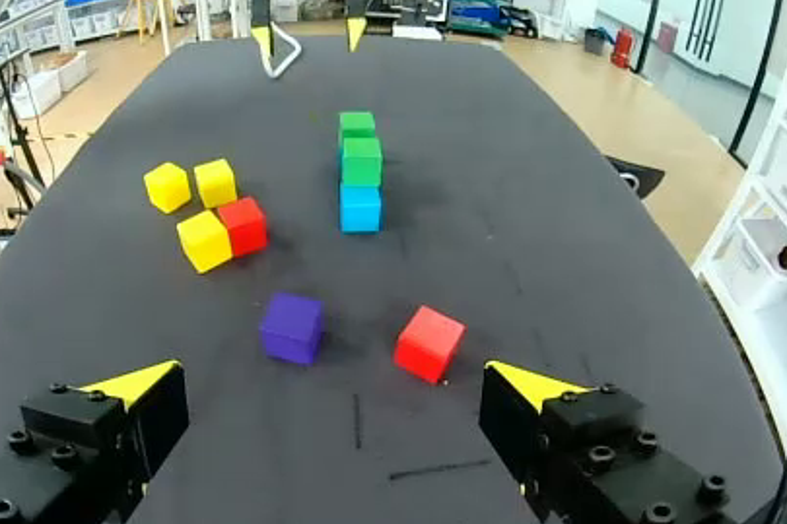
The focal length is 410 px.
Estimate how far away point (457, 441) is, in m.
0.200
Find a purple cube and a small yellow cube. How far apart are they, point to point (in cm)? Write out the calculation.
Purple cube: at (290, 330), depth: about 22.7 cm
Small yellow cube: at (170, 195), depth: about 34.2 cm
Gap in the image plane: about 15.4 cm
Depth gap = 34.2 - 22.7 = 11.5 cm
Total distance = sqrt(gap in the image plane^2 + depth gap^2) = sqrt(15.4^2 + 11.5^2) = 19.2 cm
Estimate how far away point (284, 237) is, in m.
0.325
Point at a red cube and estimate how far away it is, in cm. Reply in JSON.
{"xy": [428, 344], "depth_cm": 22.0}
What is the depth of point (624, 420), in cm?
6.5
